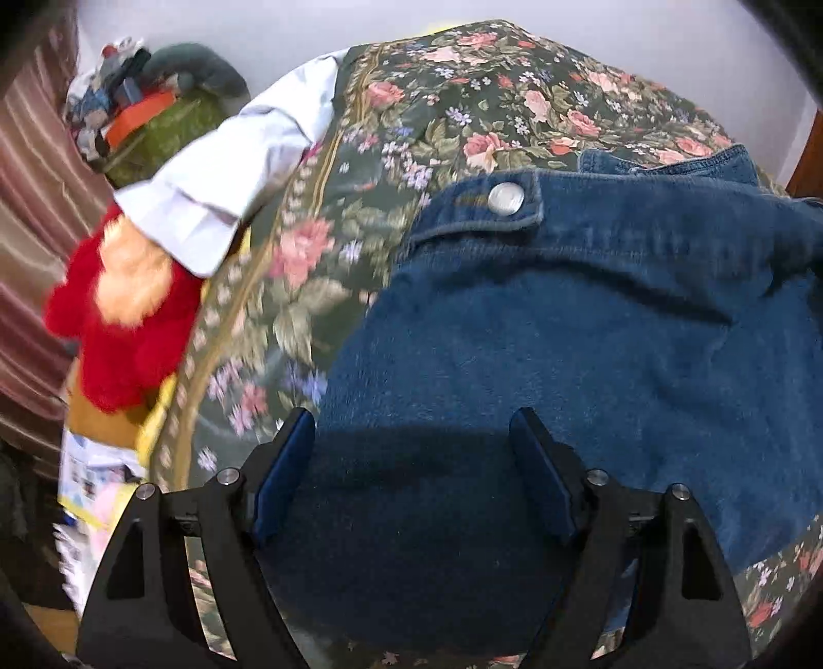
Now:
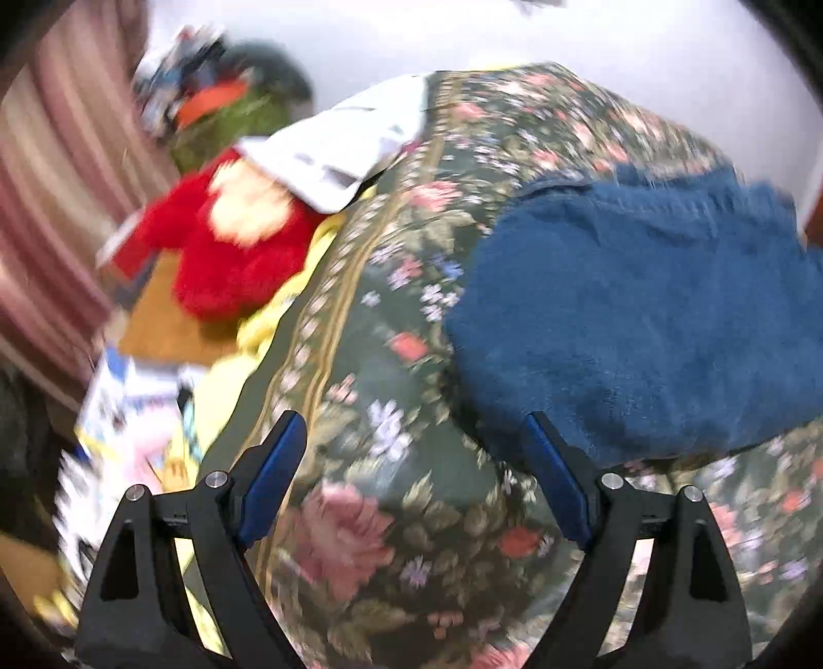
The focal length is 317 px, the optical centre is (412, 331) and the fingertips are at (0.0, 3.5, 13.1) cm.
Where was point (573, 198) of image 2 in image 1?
[485, 252]
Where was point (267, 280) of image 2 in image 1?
[159, 366]
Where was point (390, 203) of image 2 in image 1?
[247, 273]
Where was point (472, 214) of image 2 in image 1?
[345, 282]
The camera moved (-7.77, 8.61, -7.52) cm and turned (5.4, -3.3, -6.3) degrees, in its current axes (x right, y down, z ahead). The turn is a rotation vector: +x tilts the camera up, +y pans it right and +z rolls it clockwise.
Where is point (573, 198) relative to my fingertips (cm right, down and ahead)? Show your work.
Match in image 1: (485, 252)
Lens distortion: too large to triangulate
Depth by eye: about 21.1 cm
Right of the camera: about 12.7 cm
Down from the camera: about -10.5 cm
From the fingertips = (right, down, depth) - fingertips = (12.7, -10.5, 21.1) - (0.0, 3.5, 13.1) = (12.7, -14.0, 8.0) cm
Between the fingers? no
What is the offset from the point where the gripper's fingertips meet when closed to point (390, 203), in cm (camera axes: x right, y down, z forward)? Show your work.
Match in image 1: (247, 273)
Lens distortion: too large to triangulate
Depth by eye: about 28.3 cm
Right of the camera: about -2.1 cm
Down from the camera: about -12.1 cm
From the fingertips = (right, down, depth) - fingertips = (-2.1, -12.1, 28.3) - (0.0, 3.5, 13.1) = (-2.1, -15.6, 15.2) cm
Between the fingers? no
